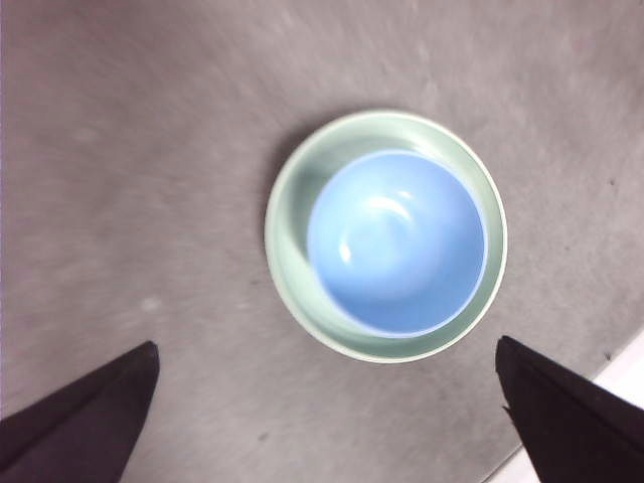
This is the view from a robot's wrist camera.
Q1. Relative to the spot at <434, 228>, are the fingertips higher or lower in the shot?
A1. lower

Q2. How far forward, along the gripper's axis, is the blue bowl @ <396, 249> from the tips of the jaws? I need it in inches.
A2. roughly 10.0 in

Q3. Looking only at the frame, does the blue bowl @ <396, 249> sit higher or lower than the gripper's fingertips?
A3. higher

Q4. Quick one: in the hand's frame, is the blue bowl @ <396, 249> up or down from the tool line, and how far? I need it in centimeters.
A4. 6.9 cm down

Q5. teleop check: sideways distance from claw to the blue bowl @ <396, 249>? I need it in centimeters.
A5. 5.6 cm to the right

